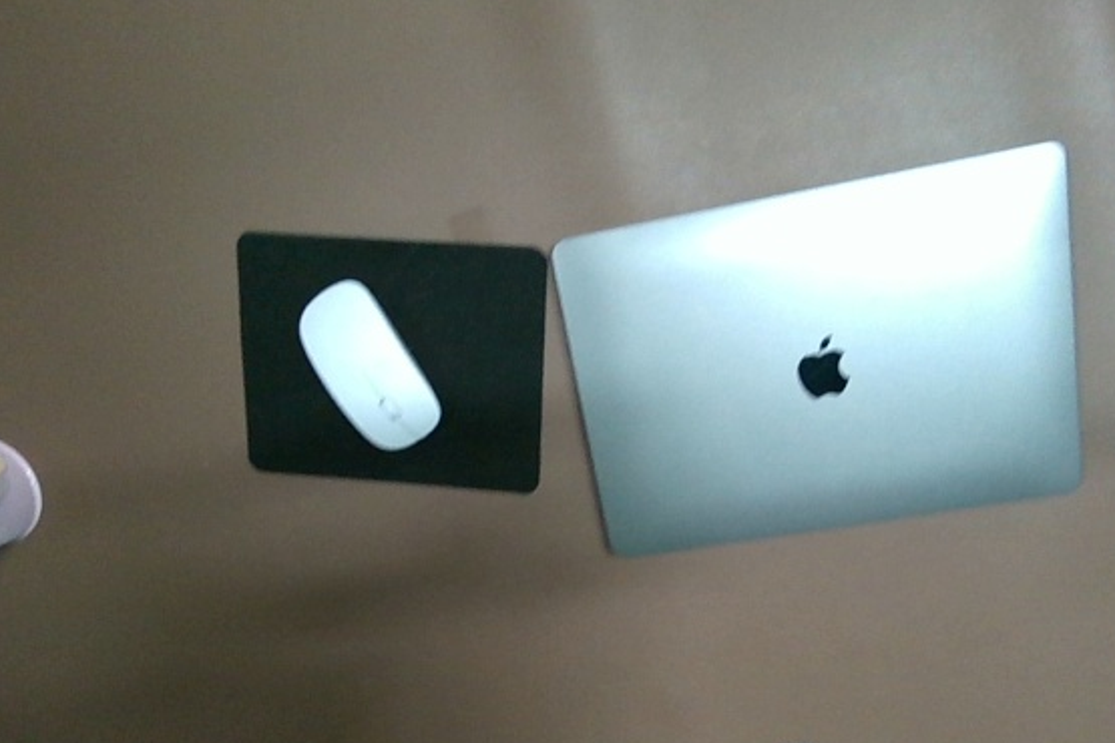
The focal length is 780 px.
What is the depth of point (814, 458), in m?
0.498
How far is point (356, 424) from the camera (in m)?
0.506
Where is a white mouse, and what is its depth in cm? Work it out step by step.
Position in the image: (370, 364)
Edge pixels: (317, 293), (413, 442)
Apparent size = sqrt((413 - 317)^2 + (442 - 293)^2) = 177 px
Actual size: about 11.2 cm
Depth = focal length * actual size / apparent size = 780 * 11.2 / 177 = 49.4 cm
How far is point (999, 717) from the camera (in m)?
0.533
